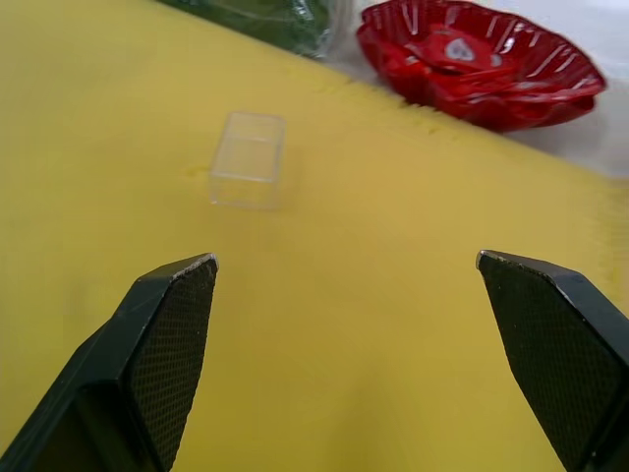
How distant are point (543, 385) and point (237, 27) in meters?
0.41

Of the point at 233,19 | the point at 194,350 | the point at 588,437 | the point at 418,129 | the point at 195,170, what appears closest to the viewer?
the point at 588,437

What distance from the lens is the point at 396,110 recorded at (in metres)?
0.32

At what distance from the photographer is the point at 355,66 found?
36.9 centimetres

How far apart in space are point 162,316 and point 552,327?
0.07 meters

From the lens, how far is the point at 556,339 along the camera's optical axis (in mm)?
71

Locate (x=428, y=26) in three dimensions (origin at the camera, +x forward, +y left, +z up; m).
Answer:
(0.415, -0.120, 0.218)

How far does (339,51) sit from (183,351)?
37.0 cm

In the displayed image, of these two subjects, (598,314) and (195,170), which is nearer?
(598,314)

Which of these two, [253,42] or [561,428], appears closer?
[561,428]

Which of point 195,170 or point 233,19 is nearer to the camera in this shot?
point 195,170

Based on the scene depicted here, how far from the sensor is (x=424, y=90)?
0.33 meters

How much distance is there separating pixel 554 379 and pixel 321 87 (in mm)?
302

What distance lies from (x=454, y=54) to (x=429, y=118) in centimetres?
12.2

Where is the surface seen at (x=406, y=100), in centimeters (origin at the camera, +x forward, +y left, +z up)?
(33.5, -7.7, 11.1)

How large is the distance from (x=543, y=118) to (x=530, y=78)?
2.93 inches

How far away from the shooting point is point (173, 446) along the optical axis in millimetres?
70

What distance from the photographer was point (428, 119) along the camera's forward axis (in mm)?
318

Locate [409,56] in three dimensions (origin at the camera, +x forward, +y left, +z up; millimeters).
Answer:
(355, -84, 158)

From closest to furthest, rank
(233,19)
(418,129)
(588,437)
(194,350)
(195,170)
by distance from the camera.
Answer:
1. (588,437)
2. (194,350)
3. (195,170)
4. (418,129)
5. (233,19)

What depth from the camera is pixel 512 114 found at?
0.32m

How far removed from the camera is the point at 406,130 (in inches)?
11.93

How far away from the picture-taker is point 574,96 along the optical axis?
32.6 centimetres
